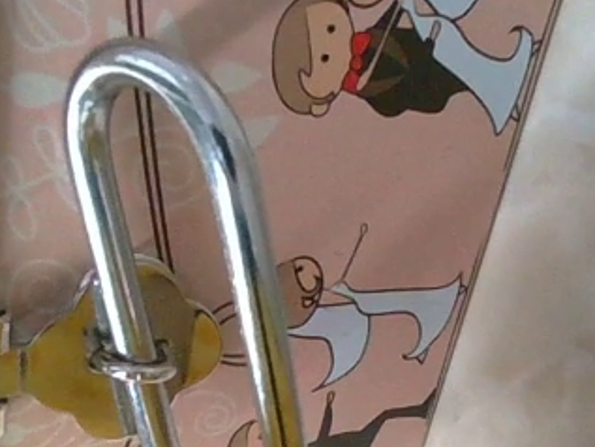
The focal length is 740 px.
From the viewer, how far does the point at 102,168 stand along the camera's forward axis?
3.17 inches

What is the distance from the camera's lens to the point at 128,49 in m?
0.074

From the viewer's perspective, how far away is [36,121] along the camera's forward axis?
8.2 cm

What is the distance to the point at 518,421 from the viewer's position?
107 millimetres

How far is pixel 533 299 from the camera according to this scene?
10.5 centimetres

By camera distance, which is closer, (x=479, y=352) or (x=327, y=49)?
(x=327, y=49)

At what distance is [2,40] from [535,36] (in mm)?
67

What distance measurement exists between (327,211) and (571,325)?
0.123 ft

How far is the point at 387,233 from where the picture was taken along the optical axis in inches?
4.15

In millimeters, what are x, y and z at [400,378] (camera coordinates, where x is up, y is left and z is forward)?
(-25, -17, 117)

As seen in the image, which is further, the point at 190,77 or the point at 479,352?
the point at 479,352

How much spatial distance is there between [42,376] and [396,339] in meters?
0.052

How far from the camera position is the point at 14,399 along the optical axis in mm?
91

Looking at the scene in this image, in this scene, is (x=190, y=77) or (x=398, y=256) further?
(x=398, y=256)

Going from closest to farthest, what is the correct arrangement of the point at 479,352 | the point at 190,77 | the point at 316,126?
1. the point at 190,77
2. the point at 316,126
3. the point at 479,352

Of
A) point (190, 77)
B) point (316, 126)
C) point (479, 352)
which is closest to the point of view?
point (190, 77)

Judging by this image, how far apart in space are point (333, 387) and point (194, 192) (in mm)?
40

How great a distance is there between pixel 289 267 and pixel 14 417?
39 millimetres

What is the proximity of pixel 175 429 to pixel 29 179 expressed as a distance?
0.114 feet

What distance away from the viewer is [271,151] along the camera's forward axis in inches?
3.69

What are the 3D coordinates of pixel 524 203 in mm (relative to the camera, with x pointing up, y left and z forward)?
(3, -34, 108)

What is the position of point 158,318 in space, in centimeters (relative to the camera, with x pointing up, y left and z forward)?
(-1.2, 1.7, 9.3)

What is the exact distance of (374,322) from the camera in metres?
0.111
